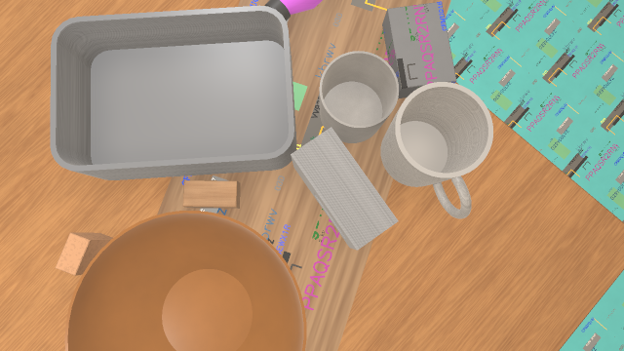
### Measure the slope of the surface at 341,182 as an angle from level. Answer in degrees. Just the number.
0

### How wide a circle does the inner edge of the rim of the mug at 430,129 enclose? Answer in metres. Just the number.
0.083

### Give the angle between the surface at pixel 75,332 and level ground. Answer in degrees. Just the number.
78

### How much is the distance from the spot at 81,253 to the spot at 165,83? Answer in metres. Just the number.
0.217

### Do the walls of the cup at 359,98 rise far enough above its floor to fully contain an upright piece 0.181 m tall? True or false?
False.

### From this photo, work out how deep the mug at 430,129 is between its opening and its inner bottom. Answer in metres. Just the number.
0.116

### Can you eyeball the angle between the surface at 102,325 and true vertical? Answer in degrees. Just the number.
33

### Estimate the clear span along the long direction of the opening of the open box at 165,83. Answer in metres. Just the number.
0.238

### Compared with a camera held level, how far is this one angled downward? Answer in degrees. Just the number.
83

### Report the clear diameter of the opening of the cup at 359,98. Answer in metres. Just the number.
0.077

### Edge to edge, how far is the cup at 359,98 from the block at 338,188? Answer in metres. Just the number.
0.008

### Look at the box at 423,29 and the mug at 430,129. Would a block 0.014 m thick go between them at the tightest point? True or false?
True.

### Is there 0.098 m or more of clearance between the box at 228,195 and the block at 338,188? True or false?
False.

